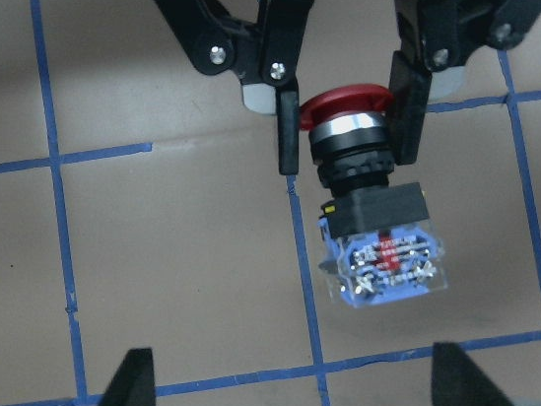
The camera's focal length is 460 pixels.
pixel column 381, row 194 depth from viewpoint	0.154 meters.
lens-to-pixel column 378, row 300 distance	0.151 meters.
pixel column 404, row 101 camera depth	0.158 meters.
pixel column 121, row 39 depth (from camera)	0.468 meters.
